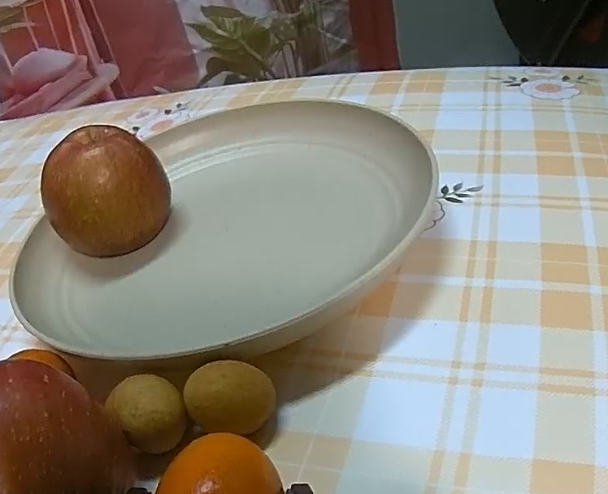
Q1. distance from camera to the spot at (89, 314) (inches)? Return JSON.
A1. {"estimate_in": 10.0}

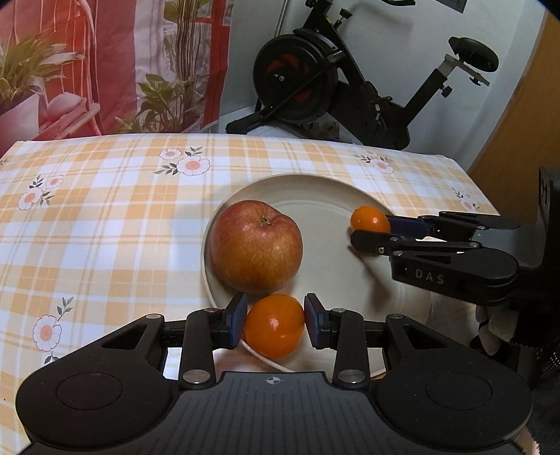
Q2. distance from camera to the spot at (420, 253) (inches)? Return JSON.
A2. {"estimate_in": 6.2}

